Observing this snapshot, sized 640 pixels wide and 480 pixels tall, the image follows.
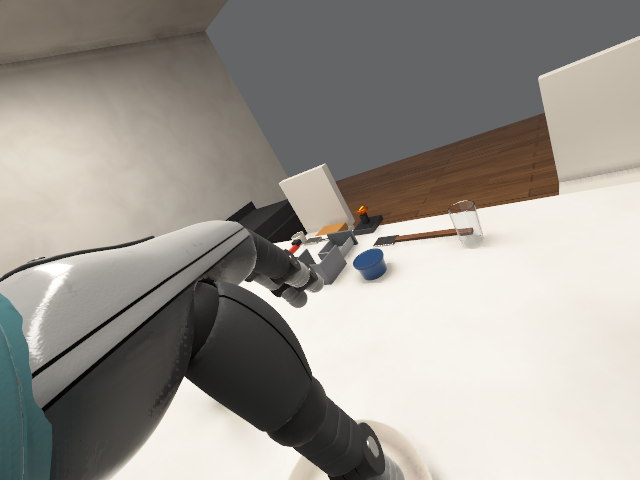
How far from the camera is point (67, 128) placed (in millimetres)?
2926

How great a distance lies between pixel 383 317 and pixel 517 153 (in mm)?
3161

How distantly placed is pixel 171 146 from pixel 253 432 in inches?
148.06

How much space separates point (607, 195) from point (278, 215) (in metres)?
3.029

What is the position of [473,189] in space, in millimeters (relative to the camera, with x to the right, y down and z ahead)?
(1487, -489, 2863)

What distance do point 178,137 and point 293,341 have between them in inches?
166.73

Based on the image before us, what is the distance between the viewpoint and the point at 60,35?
2.700 metres

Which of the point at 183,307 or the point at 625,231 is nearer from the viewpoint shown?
the point at 183,307

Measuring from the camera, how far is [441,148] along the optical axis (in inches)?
175.53

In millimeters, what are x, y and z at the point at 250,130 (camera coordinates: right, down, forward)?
(-1061, -1672, 4514)

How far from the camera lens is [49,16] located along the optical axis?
2427 millimetres

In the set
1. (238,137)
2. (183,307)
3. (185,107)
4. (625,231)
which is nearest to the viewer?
(183,307)

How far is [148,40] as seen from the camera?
11.738 feet

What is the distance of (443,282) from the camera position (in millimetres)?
775

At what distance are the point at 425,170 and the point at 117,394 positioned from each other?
429.7 cm

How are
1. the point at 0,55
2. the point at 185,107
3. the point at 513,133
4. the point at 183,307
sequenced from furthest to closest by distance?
the point at 185,107
the point at 513,133
the point at 0,55
the point at 183,307

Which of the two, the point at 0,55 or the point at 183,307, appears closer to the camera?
the point at 183,307

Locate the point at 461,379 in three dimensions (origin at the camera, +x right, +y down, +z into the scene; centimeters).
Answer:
(25.7, 25.3, 53.6)

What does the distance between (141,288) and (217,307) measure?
2.2 cm

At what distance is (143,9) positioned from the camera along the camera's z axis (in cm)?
298.6

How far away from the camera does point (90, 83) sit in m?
3.105

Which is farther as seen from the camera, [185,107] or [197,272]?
[185,107]

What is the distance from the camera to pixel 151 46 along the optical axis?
359.5 cm
